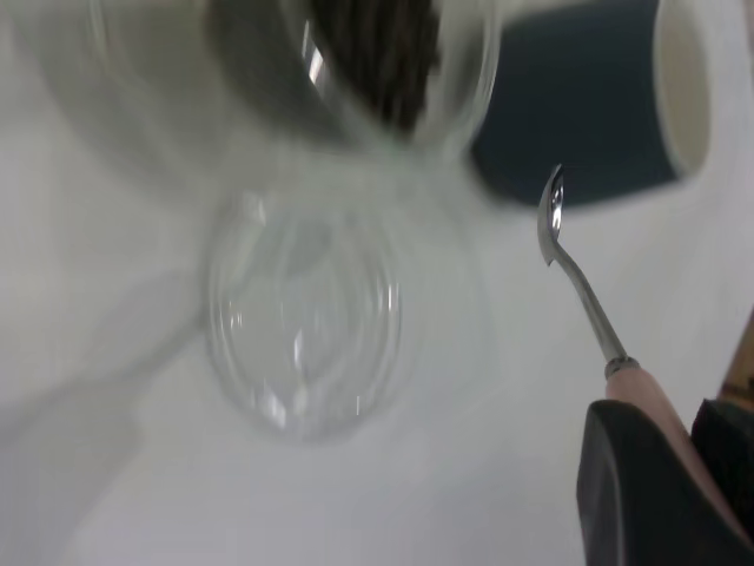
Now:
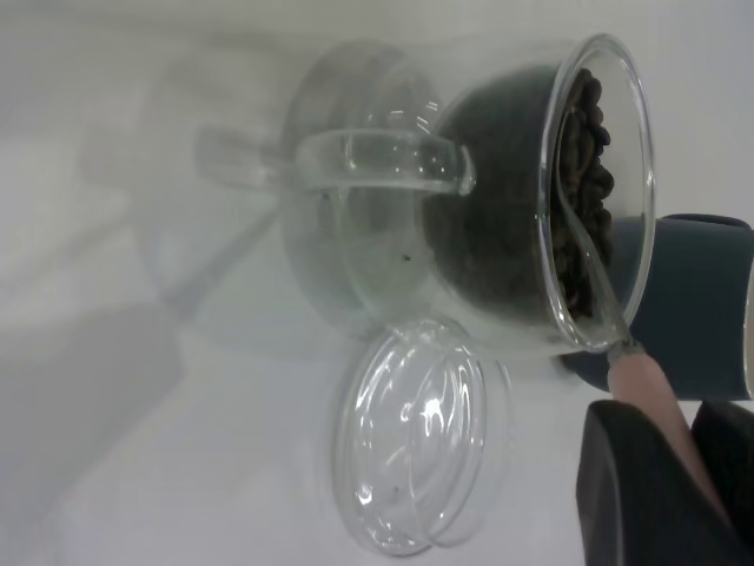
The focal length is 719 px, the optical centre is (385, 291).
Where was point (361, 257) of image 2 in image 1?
[188, 121]
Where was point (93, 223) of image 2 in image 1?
out of view
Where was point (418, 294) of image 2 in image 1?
[281, 148]
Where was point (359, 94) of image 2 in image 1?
out of view
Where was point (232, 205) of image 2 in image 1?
out of view
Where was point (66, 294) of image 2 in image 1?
out of view
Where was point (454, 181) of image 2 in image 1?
out of view
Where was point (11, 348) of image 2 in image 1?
out of view
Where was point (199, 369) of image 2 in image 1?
[4, 280]
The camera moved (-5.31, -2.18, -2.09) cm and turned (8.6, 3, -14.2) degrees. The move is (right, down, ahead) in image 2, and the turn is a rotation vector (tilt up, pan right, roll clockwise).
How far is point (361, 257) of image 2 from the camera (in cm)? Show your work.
Same point in image 1: (188, 121)
Lens distortion: small
Corrected for the turn = (188, 121) rotated by (-8.6, -3, 14.2) degrees = (188, 183)
Shift in x = 188 - 361 = -173 px
Pixels from centre = 188 - 385 = -197 px
Depth = (focal length × move right - pixels from centre × move ahead) / shift = (719 × (-5.31) - (-197) × (-2.09)) / (-173) = (-3817.89 - 411.73) / (-173) = -4229.62 / (-173) = 24.4 cm
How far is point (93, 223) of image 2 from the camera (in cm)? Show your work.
Same point in image 1: out of view, so can't triangulate
Depth by eye ≈ 17.0 cm
